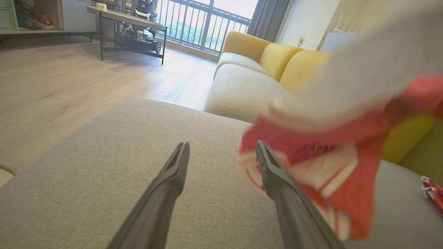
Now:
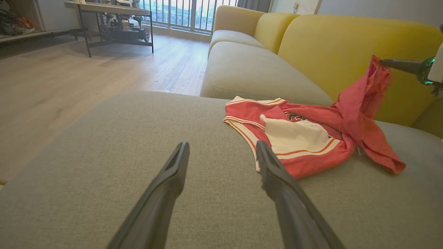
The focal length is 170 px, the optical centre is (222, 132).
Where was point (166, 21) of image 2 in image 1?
[178, 37]
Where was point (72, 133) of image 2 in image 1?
[90, 130]
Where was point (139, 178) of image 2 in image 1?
[150, 177]
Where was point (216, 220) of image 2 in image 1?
[214, 222]
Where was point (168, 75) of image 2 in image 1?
[174, 88]
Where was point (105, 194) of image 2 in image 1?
[120, 187]
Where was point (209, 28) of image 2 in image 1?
[218, 49]
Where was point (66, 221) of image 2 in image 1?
[84, 206]
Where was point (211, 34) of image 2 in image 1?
[219, 54]
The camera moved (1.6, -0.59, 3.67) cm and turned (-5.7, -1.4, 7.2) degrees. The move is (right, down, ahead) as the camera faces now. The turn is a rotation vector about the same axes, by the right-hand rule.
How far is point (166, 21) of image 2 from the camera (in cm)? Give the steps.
Match in image 1: (178, 37)
Lens distortion: small
With the camera's turn undone = (178, 37) rotated by (5.7, 1.4, -7.2) degrees = (167, 21)
Parallax in x = 167 - 166 = 1 px, too small to triangulate
Depth ≈ 335.9 cm
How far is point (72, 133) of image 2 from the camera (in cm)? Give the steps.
Match in image 1: (90, 130)
Lens distortion: too large to triangulate
Depth ≈ 27.9 cm
